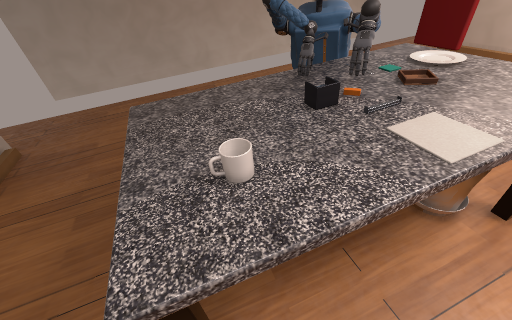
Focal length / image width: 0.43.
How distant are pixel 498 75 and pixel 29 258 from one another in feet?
8.808

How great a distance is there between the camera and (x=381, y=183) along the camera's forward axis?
59.3 cm

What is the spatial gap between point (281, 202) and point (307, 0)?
4.922 metres

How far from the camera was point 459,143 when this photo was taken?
67.7cm

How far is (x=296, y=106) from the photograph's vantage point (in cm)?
99.4

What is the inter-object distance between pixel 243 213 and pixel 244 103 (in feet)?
2.120

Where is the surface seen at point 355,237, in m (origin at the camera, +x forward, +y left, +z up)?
(1.300, -0.561, -0.437)

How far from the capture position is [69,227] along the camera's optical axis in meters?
1.568

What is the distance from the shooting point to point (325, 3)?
1.494 meters

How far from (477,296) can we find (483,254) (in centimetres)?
25.1

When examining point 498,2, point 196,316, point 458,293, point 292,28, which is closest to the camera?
point 196,316

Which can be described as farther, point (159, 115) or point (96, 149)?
point (96, 149)

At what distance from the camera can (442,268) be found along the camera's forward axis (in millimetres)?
1125

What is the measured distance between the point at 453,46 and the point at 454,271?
82.57 inches

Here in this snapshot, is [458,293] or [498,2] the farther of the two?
[498,2]

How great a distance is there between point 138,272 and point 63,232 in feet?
4.983

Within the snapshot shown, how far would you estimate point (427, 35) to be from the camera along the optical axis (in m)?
2.325

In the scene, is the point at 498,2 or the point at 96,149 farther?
the point at 498,2

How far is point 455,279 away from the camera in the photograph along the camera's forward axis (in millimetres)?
1081

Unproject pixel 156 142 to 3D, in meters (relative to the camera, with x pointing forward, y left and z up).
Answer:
(0.870, 0.375, 0.066)

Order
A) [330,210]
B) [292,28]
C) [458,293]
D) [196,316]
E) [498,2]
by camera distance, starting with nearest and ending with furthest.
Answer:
1. [330,210]
2. [196,316]
3. [458,293]
4. [292,28]
5. [498,2]

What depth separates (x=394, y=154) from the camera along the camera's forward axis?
0.679 meters

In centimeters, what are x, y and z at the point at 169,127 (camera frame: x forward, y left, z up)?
(95.6, 35.9, 13.5)
